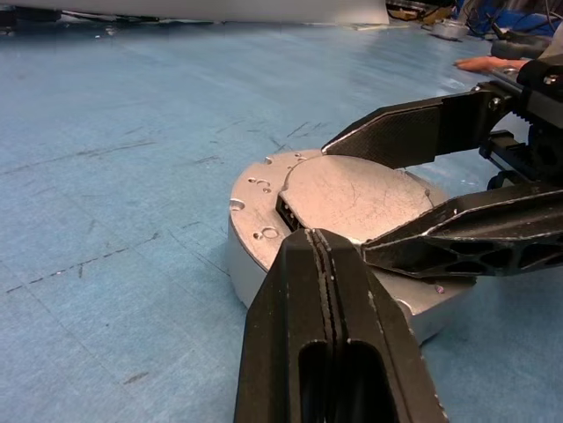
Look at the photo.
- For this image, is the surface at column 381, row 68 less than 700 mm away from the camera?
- yes
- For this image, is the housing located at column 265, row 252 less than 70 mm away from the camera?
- no
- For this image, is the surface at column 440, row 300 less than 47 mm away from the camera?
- no
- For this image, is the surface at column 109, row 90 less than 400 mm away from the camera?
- yes
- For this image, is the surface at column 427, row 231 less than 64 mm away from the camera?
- no
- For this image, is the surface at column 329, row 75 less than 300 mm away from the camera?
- no
